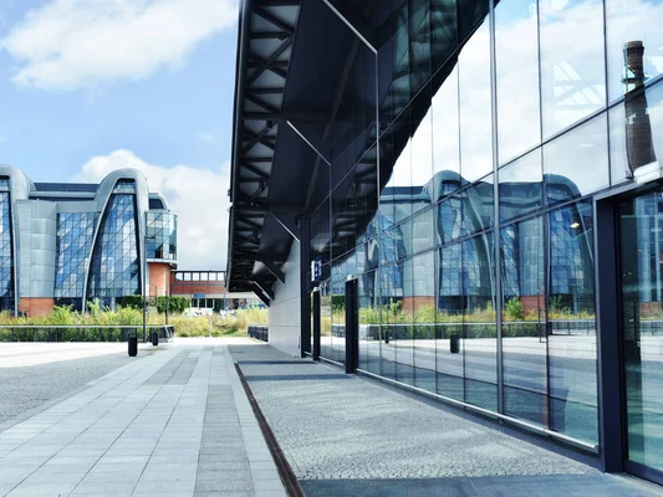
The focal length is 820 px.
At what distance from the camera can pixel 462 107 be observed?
12.8 meters

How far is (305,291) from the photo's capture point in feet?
103

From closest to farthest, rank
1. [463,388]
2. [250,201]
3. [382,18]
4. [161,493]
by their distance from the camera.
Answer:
[161,493] → [463,388] → [382,18] → [250,201]

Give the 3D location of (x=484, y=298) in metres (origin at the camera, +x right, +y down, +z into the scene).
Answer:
(2.15, 0.71, 11.58)

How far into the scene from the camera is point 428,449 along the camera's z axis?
9.24 meters

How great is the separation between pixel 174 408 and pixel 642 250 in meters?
9.04

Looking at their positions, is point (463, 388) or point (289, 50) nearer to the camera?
point (463, 388)

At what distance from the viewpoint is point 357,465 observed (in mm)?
8313

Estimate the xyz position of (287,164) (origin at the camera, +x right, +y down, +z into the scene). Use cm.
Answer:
(-147, -284, 2786)

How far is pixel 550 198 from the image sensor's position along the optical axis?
31.6ft

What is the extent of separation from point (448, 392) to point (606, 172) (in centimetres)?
577

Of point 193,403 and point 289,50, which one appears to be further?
point 289,50

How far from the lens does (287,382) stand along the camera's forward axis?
64.1 ft

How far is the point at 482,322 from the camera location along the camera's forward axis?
1155 cm

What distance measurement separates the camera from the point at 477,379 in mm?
11724

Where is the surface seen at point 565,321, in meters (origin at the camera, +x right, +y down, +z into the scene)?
(2.57, 0.80, 9.06)

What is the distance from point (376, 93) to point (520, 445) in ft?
37.3

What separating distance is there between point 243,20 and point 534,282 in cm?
1029

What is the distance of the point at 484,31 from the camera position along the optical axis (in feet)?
38.9

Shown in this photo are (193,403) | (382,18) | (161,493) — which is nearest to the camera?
(161,493)

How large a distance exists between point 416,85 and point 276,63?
18.7 feet

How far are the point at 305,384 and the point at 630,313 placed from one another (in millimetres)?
11635

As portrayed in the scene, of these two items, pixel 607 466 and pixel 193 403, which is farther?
pixel 193 403
